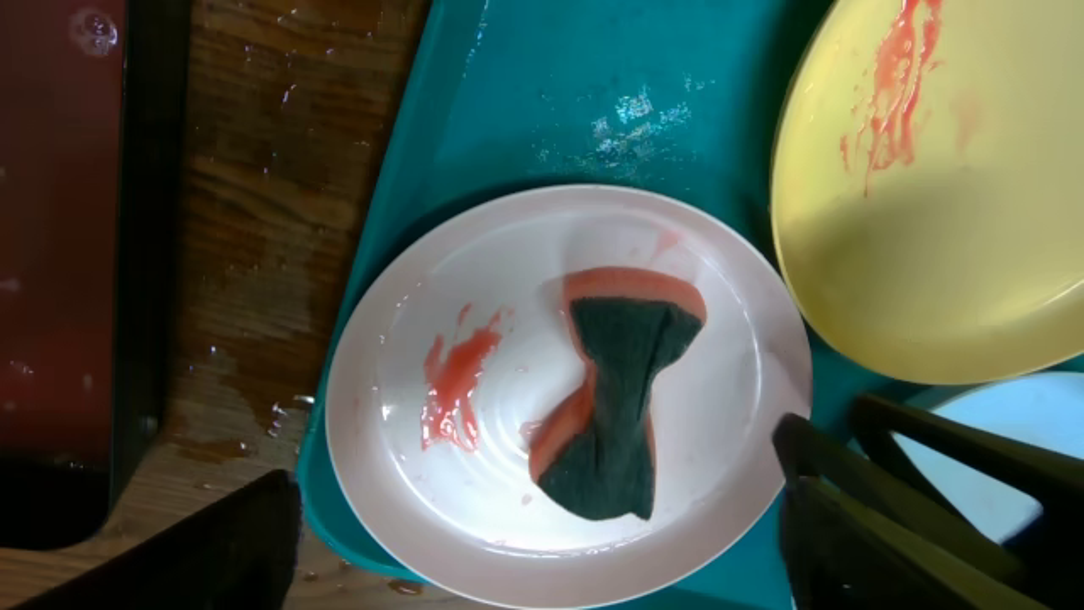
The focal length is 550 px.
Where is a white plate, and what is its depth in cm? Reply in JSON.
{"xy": [449, 505], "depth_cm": 24.1}
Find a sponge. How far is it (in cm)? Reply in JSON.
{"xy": [637, 312], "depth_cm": 18.4}
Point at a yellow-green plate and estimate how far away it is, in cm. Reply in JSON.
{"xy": [927, 178], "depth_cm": 20.6}
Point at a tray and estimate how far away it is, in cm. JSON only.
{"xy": [615, 92], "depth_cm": 18.9}
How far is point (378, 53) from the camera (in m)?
0.180
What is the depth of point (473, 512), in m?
0.244
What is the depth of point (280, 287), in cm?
20.4
